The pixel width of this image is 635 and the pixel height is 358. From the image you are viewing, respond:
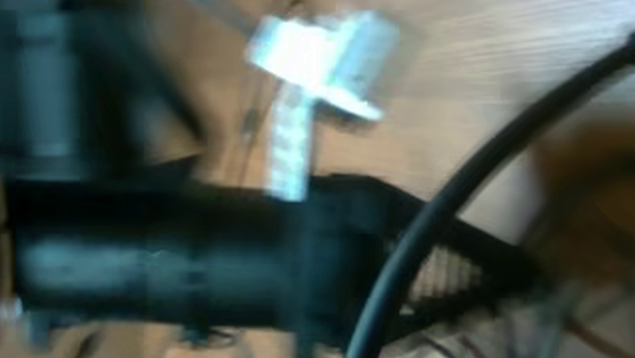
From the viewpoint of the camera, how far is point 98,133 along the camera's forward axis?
21.7 cm

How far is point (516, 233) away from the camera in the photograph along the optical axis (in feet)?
0.919

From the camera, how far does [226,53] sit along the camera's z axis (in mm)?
680

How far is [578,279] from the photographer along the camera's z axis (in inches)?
9.71

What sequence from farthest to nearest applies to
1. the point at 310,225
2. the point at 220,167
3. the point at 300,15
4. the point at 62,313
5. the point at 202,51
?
the point at 202,51
the point at 220,167
the point at 300,15
the point at 62,313
the point at 310,225

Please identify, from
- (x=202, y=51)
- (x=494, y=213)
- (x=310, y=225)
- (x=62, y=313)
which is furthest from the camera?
(x=202, y=51)

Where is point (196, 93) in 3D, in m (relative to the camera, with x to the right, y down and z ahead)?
(-0.140, -0.098, 0.768)

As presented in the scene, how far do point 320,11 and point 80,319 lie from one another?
317 mm

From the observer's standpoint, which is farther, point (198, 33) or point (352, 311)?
point (198, 33)

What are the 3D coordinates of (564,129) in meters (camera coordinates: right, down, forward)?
(0.100, -0.020, 0.264)

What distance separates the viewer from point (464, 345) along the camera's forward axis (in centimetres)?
29.9

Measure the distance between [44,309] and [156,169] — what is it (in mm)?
65

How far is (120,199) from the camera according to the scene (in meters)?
0.237

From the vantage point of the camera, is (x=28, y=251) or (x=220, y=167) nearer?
(x=28, y=251)

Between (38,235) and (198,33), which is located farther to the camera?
(198,33)

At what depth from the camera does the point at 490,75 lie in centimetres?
30.9

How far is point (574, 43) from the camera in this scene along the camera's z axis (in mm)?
266

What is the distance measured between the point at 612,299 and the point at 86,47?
20.1 centimetres

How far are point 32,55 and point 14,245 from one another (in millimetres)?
67

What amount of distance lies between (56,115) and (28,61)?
0.060 ft

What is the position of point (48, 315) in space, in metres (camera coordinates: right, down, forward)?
(-0.099, 0.050, 0.236)

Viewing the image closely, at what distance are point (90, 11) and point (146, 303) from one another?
10.0cm

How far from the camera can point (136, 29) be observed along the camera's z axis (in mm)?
220
